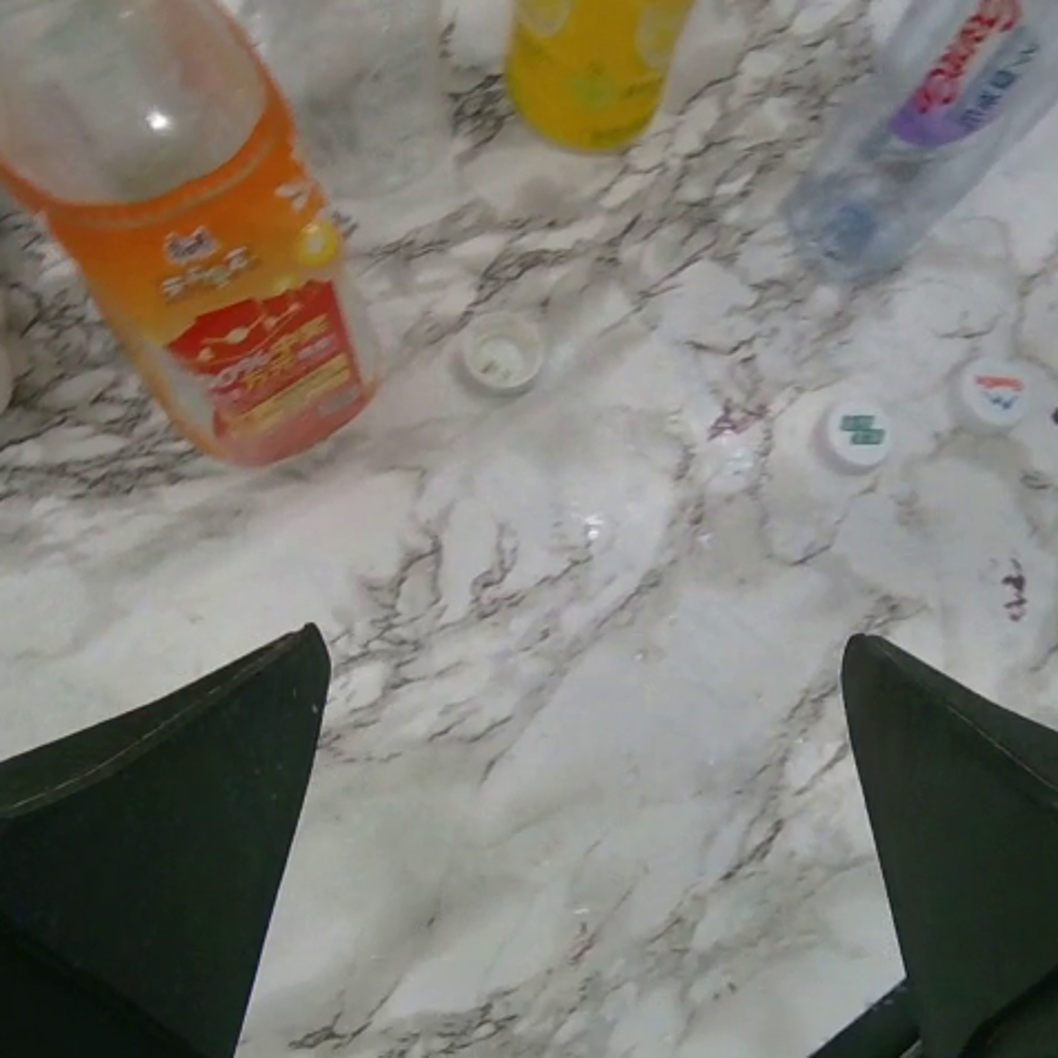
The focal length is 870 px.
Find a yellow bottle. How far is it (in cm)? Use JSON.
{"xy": [587, 61], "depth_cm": 31.4}
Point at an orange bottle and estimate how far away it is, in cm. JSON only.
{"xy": [134, 123], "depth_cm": 17.3}
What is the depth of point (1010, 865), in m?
0.086
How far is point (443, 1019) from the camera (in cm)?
28.5
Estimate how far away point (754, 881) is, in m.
0.311
